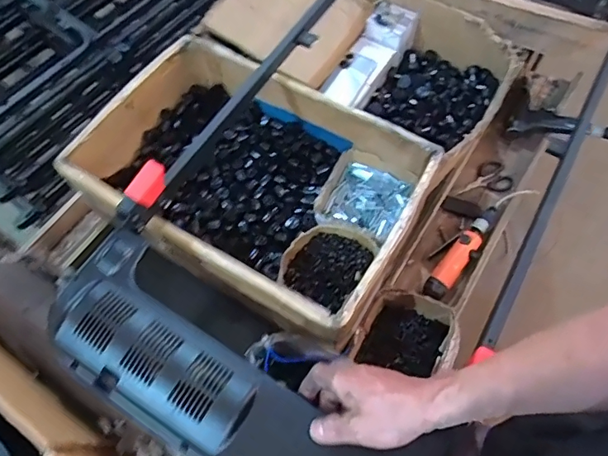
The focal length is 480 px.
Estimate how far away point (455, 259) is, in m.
0.854
